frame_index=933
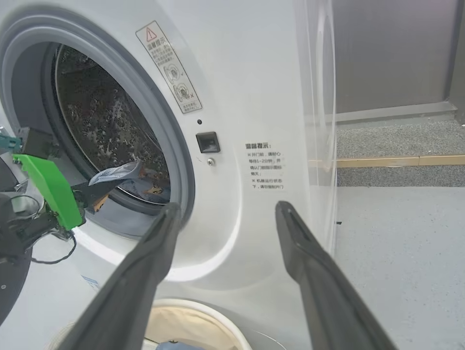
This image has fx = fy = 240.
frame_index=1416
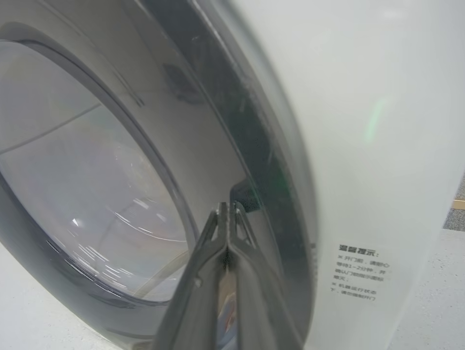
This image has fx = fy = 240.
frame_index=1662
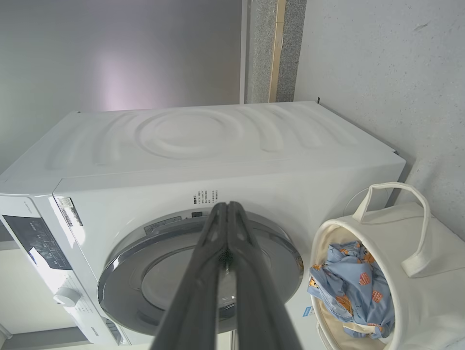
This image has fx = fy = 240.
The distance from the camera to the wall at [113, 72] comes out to 45.4 in.
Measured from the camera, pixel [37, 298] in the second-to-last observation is 29.8 in away.
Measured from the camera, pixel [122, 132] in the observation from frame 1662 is 23.5 in away.
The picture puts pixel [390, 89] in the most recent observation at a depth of 22.1 in.
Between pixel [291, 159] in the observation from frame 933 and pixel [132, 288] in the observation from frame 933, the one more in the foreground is pixel [132, 288] in the observation from frame 933.
